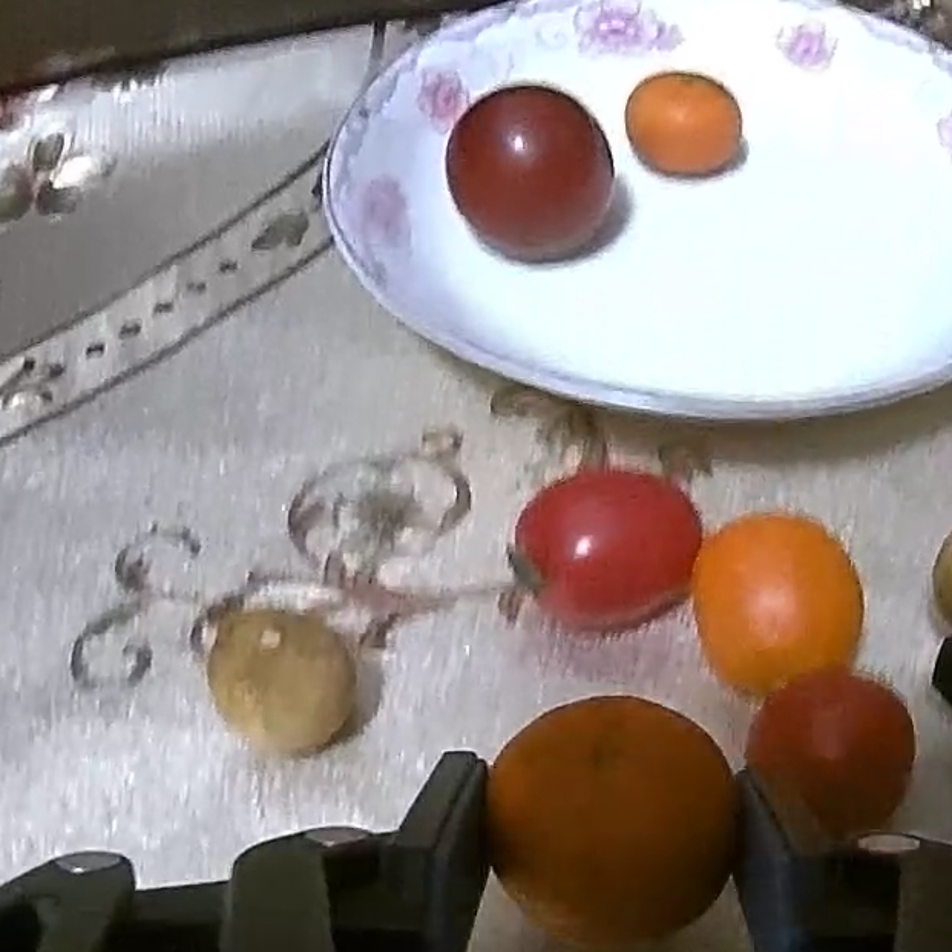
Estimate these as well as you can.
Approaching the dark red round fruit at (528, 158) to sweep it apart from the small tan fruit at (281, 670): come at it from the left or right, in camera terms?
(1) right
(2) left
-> (2) left
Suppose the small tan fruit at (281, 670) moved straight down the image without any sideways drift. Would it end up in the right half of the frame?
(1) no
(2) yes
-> (1) no
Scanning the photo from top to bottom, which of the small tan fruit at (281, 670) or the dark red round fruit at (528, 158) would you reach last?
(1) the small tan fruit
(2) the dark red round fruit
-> (1) the small tan fruit
